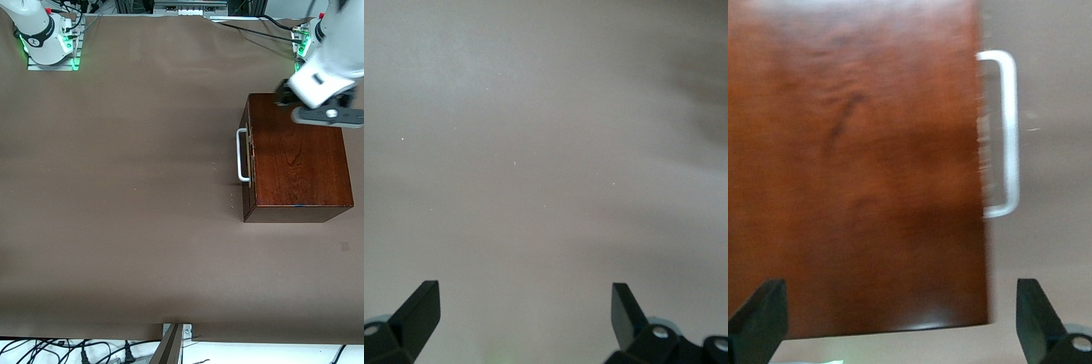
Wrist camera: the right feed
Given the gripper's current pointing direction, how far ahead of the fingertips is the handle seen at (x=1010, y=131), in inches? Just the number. 14.8
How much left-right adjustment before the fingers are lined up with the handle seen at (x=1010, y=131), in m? right 0.124
